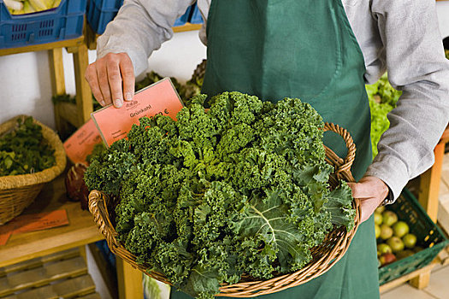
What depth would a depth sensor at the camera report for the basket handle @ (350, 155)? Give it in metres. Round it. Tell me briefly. The camera is 1.2 m from the basket handle @ (350, 155).
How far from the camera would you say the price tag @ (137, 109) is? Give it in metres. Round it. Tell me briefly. About 1.2 m.
